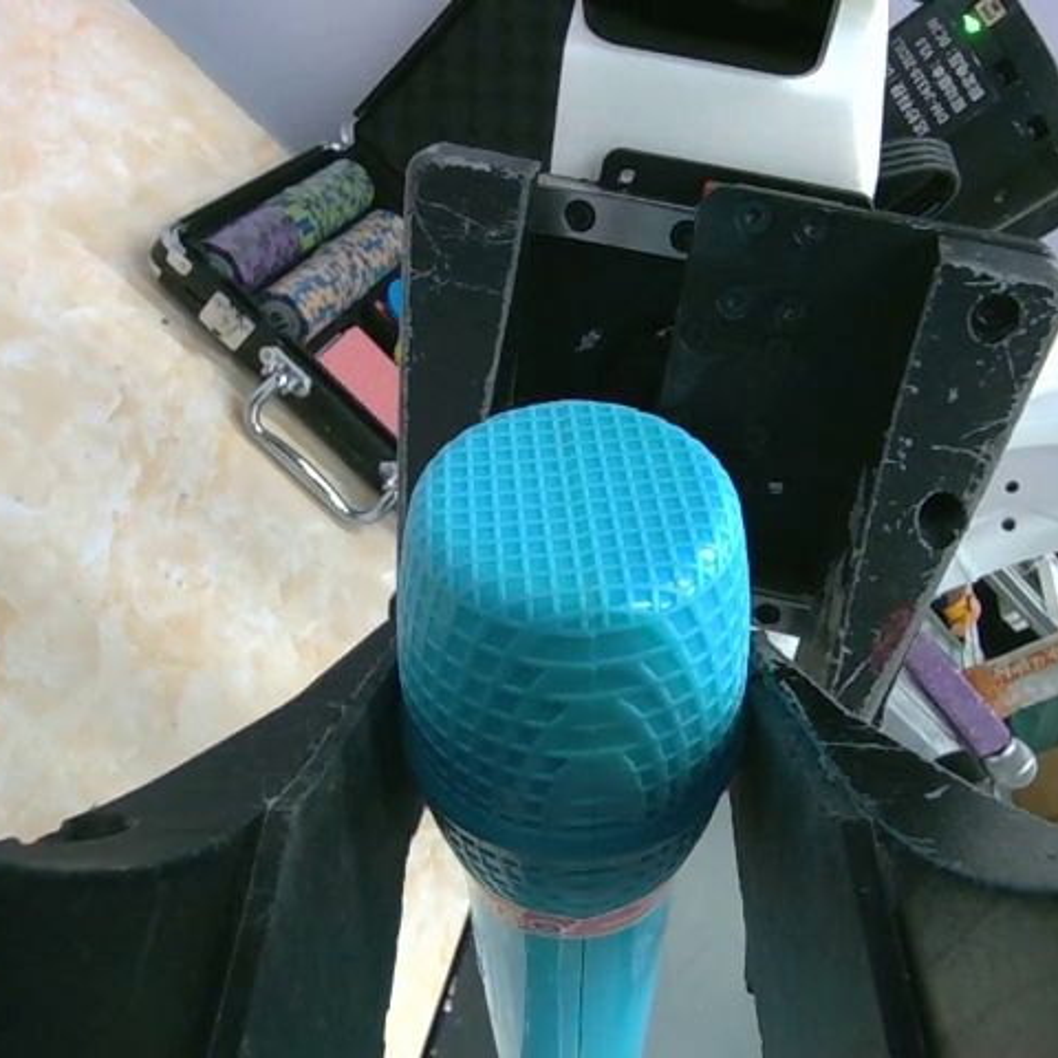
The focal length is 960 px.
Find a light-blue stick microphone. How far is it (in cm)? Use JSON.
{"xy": [576, 545], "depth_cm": 9.7}
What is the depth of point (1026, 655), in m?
1.031
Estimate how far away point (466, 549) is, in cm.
9.7
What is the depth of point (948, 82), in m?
0.218
